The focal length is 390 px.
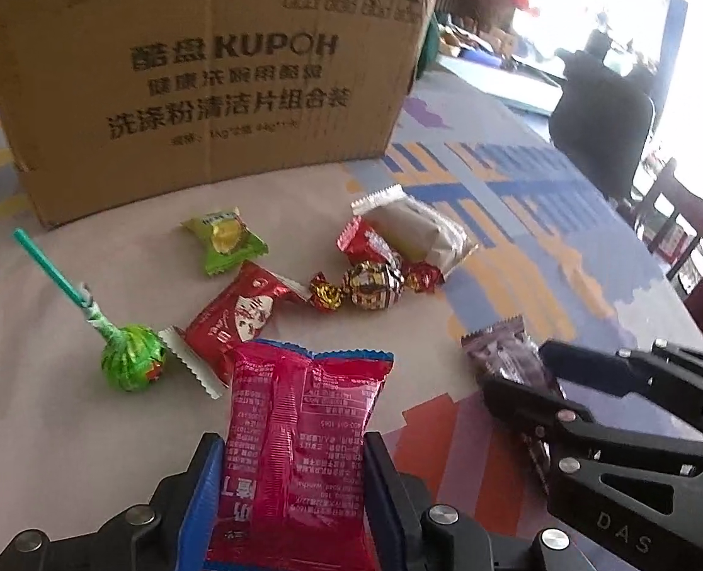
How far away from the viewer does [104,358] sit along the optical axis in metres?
0.118

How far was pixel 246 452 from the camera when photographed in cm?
10.3

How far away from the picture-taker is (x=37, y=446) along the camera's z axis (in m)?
0.103

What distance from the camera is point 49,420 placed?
0.111 meters

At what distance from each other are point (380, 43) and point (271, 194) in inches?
4.40

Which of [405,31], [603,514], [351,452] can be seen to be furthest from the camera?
[405,31]

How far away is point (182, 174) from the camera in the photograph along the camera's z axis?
7.76 inches

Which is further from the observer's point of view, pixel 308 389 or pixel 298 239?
pixel 298 239

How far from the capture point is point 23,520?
0.272 feet

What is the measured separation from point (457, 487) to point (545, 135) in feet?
10.103

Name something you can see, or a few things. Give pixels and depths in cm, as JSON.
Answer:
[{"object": "green lollipop", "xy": [131, 357], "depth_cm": 11.8}, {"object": "green candy", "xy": [222, 238], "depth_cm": 17.2}, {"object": "glossy pink pouch", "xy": [298, 451], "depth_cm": 10.6}, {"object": "white-wrapped cake", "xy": [414, 231], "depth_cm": 19.1}, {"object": "foil-wrapped chocolate", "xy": [374, 286], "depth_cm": 17.0}, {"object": "upright cardboard box", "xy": [201, 73], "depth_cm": 15.6}]

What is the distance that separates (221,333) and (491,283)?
15.4 centimetres

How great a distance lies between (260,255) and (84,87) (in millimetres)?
120

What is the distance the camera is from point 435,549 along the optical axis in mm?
65

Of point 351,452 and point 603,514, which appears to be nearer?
point 603,514

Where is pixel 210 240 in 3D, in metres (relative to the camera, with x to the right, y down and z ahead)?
(-0.065, -0.022, 0.171)

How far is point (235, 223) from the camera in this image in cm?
17.7

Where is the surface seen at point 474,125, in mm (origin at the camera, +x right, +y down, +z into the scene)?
(132, -169, 369)
